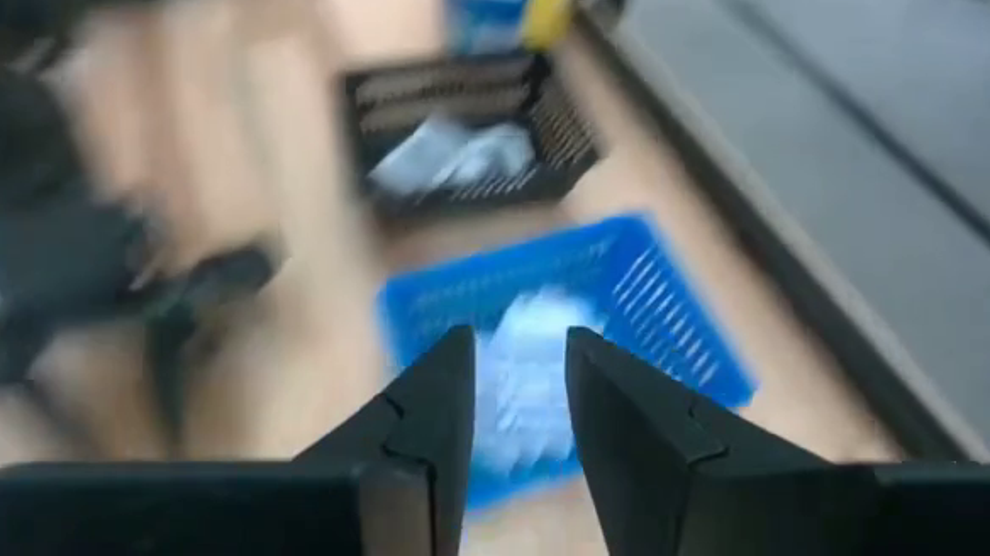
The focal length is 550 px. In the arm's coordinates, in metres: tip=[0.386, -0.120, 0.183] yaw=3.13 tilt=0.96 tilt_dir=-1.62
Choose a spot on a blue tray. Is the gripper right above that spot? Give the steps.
Blue tray: at (672, 311)
Where the gripper would land: (467, 515)
Gap right in the picture ≈ 0.107 m
Gap up in the picture ≈ 0.095 m
Picture right, in the arm's axes = (cos(yaw), sin(yaw)) = (cos(3.13), sin(3.13)) = (-1.000, 0.012)
Picture up, in the arm's axes = (-sin(yaw), cos(yaw)) = (-0.012, -1.000)
Move = gap right × picture right + gap up × picture up = 0.107 × (-1.000, 0.012) + 0.095 × (-0.012, -1.000) = (-0.108, -0.094) m
New position = tip + move = (0.386, -0.120) + (-0.108, -0.094) = (0.278, -0.214) m
Length of the move = √((-0.108)² + (-0.094)²) = 0.143 m
Lined up (within 0.02 m)? 0.143 ≥ 0.02, so no
